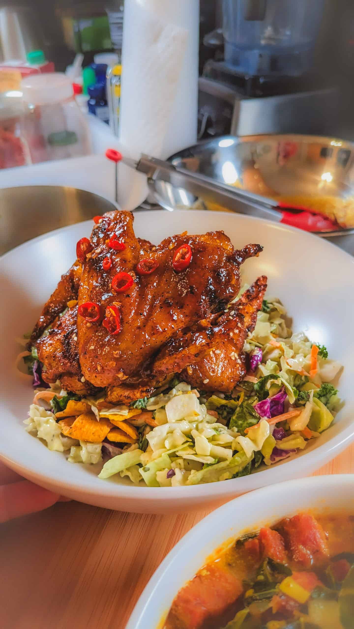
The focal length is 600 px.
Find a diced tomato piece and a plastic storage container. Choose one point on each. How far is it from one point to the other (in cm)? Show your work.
Diced tomato piece: pixel (305, 539), depth ≈ 32.0 cm
Plastic storage container: pixel (53, 119), depth ≈ 88.5 cm
Gap in the image plane ≈ 47.6 cm
Depth gap = 88.5 − 32.0 = 56.5 cm
Total distance = √(gap in the image plane² + depth gap²) = √(47.6² + 56.5²) = 73.9 cm
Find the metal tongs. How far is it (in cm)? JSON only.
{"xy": [219, 192], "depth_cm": 61.7}
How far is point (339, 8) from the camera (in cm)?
86.9
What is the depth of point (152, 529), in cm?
40.0
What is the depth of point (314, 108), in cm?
91.6
